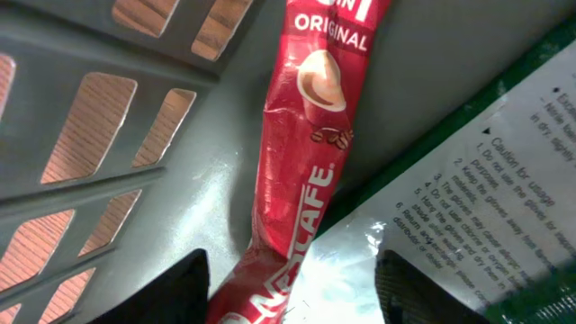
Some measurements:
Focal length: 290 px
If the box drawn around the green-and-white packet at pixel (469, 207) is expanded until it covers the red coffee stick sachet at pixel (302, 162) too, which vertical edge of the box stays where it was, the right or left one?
right
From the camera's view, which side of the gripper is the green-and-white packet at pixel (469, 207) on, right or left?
right
